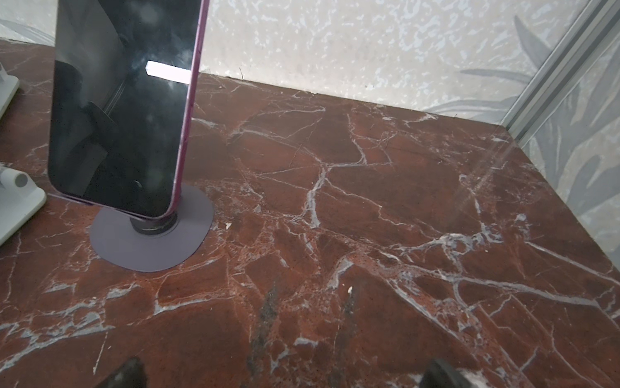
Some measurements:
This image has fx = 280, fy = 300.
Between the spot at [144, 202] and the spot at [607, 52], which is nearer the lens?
The spot at [144, 202]
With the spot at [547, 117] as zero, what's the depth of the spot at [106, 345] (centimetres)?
-29.6cm
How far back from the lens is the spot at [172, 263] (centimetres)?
18.2cm
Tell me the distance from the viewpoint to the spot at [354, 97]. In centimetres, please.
45.2cm
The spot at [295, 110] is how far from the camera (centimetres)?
35.5cm
